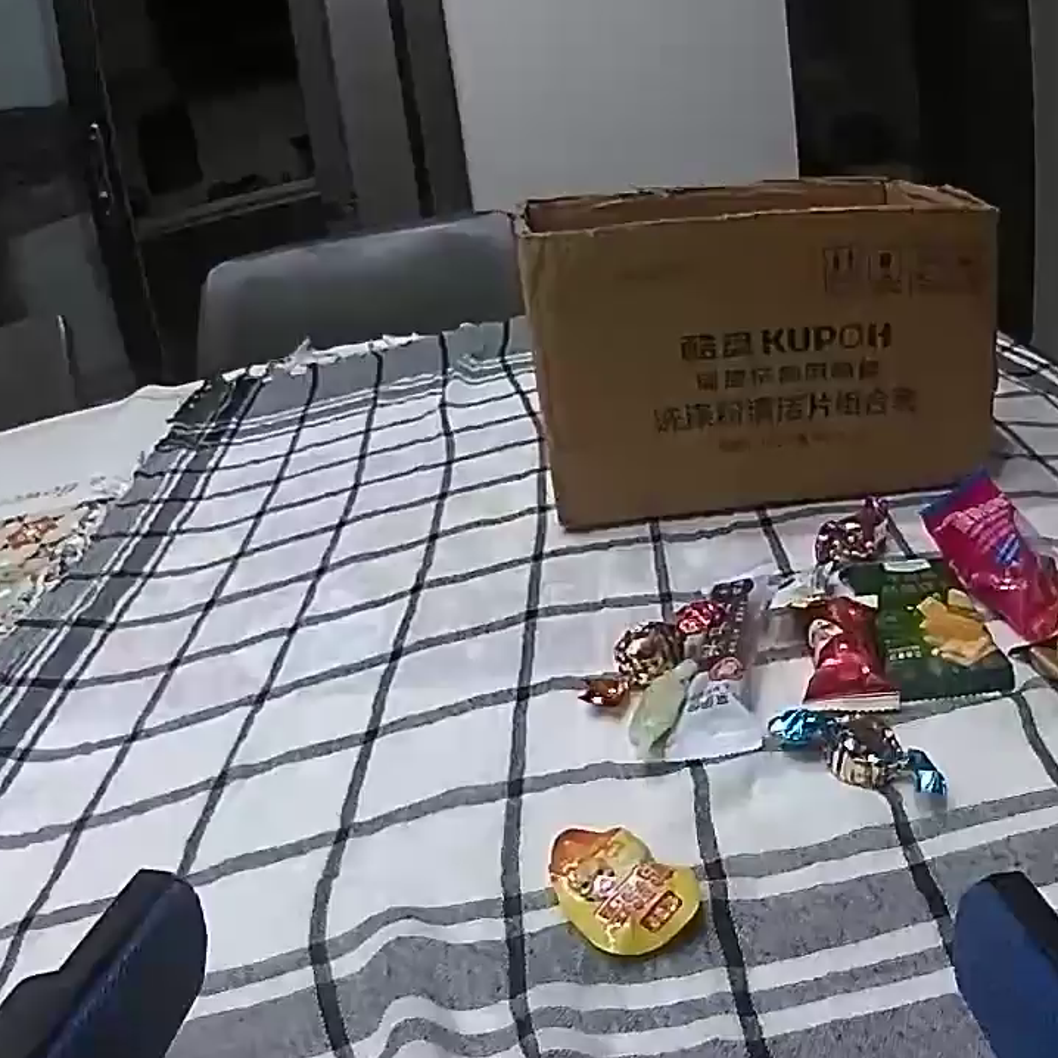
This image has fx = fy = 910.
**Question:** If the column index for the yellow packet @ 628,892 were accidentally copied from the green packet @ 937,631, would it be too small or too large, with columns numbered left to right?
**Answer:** Too large.

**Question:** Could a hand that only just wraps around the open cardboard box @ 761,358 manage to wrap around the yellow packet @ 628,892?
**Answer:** Yes.

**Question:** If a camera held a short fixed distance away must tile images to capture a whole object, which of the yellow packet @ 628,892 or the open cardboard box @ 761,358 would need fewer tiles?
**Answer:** The yellow packet.

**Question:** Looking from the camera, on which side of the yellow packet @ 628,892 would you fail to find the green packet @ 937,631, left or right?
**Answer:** Left.

